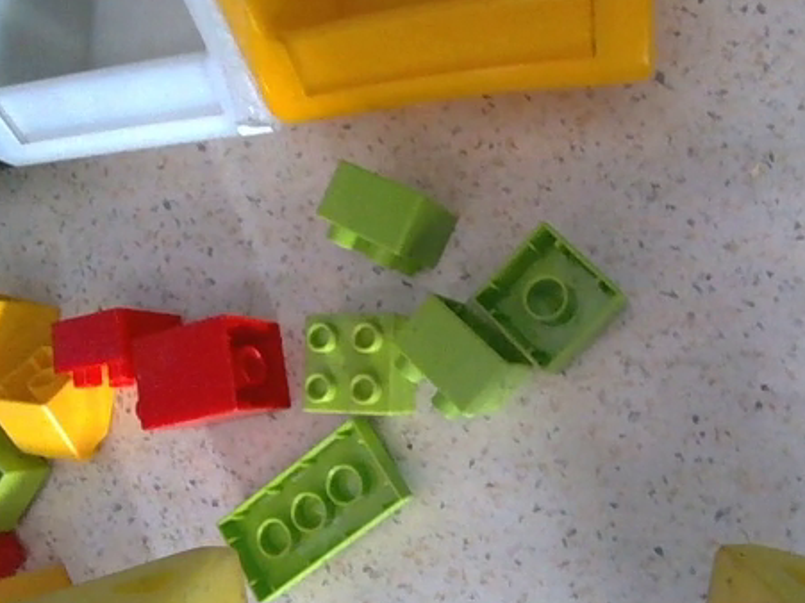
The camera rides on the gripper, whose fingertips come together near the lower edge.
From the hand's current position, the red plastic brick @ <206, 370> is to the left.
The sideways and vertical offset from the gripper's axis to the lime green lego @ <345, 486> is 4.1 cm left and 7.7 cm down.
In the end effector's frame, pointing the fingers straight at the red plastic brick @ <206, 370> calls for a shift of 8.5 cm left and 4.0 cm down.
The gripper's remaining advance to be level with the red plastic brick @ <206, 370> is 12.5 cm.
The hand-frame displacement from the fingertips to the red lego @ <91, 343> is 13.1 cm left, 4.0 cm down and 14.3 cm forward.
